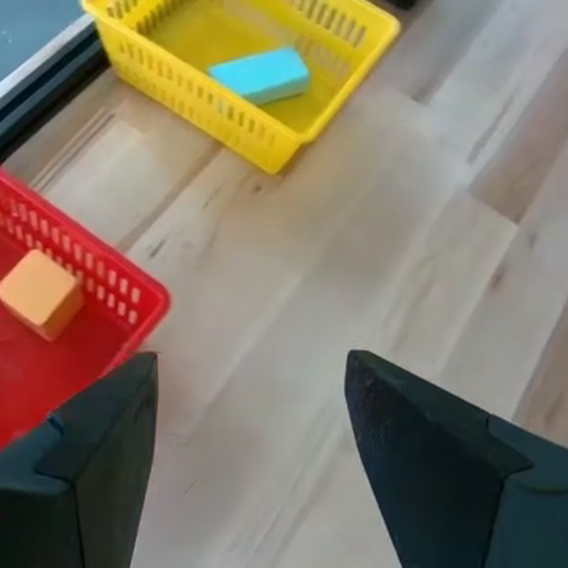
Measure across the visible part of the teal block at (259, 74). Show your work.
Real size ≈ 3.1 cm
Edge pixels: (255, 56), (266, 102)
Size in pixels = √((266 − 255)² + (102 − 56)²) = 47 px
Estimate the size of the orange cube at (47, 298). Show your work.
Real size ≈ 3.6 cm
Edge pixels: (12, 269), (71, 317)
Size in pixels = √((71 − 12)² + (317 − 269)²) = 76 px
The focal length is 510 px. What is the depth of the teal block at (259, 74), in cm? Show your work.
Depth = focal length × real size / size in pixels = 510 × 3.1 / 47 = 33.6 cm
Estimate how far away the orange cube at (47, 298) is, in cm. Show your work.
Depth = focal length × real size / size in pixels = 510 × 3.6 / 76 = 24.2 cm
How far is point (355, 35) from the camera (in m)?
0.312
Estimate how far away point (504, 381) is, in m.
0.281
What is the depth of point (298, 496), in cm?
24.9
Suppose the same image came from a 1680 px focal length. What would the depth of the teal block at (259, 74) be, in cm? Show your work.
Depth = focal length × real size / size in pixels = 1680 × 3.1 / 47 = 110.8 cm
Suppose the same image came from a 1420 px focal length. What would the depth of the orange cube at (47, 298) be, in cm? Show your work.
Depth = focal length × real size / size in pixels = 1420 × 3.6 / 76 = 67.3 cm
